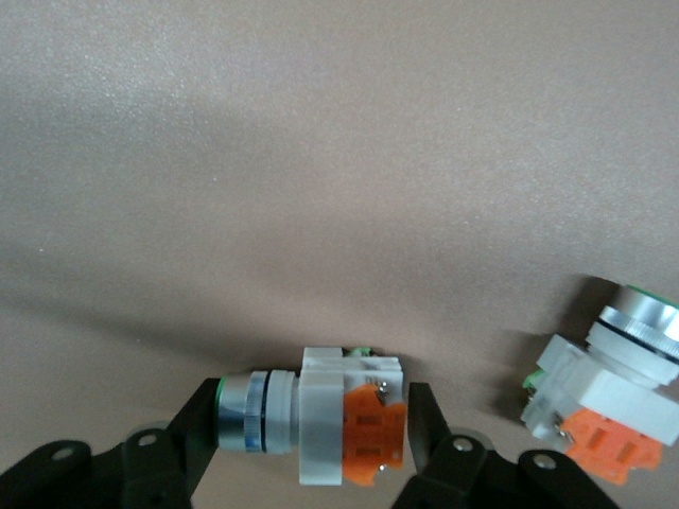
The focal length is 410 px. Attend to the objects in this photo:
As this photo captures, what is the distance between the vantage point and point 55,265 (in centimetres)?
14.4

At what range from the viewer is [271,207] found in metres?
0.142

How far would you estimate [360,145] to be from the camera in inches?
5.48

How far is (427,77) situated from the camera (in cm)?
13.5

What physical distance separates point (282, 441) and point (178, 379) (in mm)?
50

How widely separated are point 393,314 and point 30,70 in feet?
0.476

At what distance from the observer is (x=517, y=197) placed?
0.474 feet

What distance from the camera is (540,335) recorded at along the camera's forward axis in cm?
15.6

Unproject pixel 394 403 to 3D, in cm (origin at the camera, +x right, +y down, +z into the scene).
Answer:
(1.6, 4.6, 13.1)

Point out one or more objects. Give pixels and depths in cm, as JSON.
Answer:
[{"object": "white button", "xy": [318, 429], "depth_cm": 12.7}]

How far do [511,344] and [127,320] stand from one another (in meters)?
0.143

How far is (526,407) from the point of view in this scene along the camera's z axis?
0.499 feet

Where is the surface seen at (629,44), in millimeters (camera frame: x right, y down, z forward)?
(95, -71, 135)

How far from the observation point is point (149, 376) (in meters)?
0.154

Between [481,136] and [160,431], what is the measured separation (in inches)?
5.34
